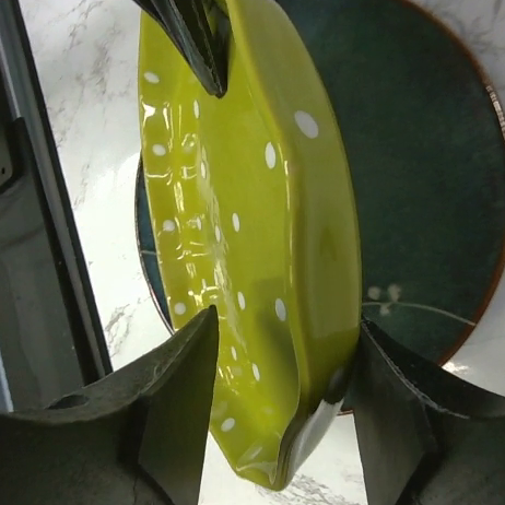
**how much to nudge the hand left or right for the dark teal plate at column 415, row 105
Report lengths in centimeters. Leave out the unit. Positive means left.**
-6.0

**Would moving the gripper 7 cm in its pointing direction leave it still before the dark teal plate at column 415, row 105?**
yes

